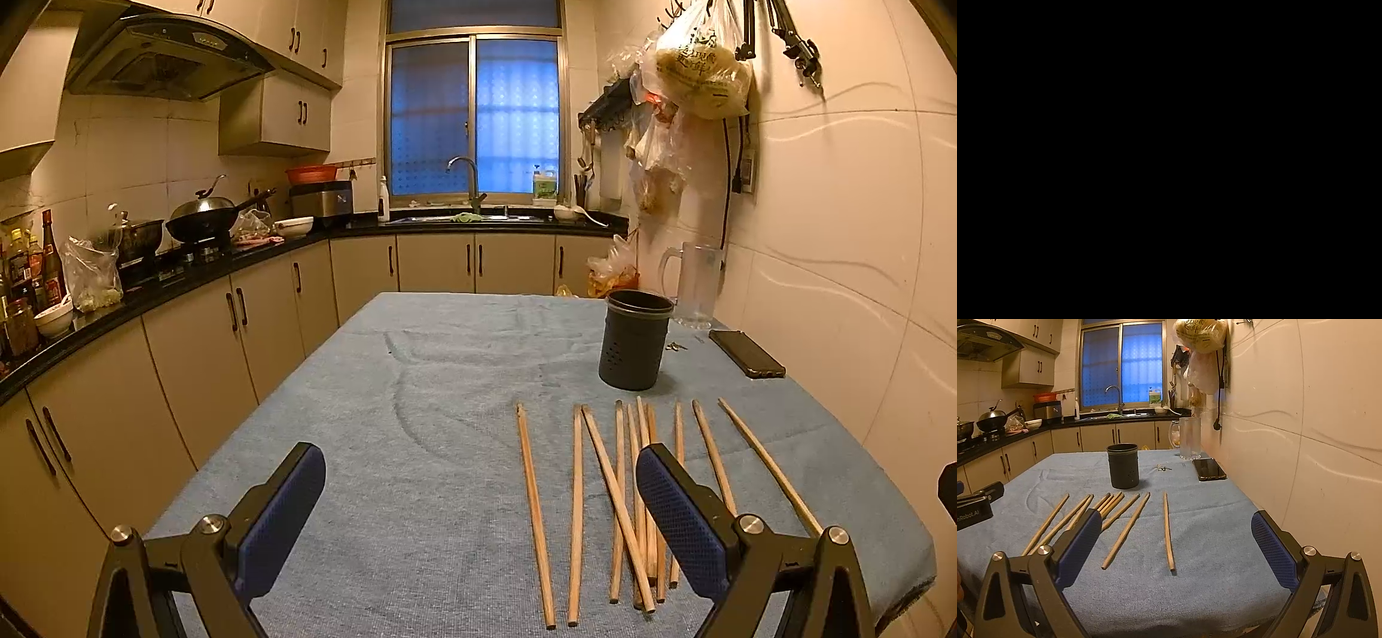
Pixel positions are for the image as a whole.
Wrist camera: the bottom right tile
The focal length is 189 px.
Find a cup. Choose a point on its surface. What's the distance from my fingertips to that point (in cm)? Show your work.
Where the fingertips would meet: pixel (1176, 508), depth ≈ 12.9 cm
Cup: pixel (1123, 466), depth ≈ 44.1 cm
Ahead = object depth − fingertip depth = 44.1 − 12.9 = 31.2 cm
Right of the fingertips ≈ -12.4 cm
Down from the fingertips ≈ -1.3 cm
Distance = √(ahead² + right² + down²) = √(31.2² + (-12.4)² + (-1.3)²) = 33.6 cm
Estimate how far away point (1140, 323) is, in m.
1.97
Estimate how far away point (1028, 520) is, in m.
0.28
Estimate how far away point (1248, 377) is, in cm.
58.5
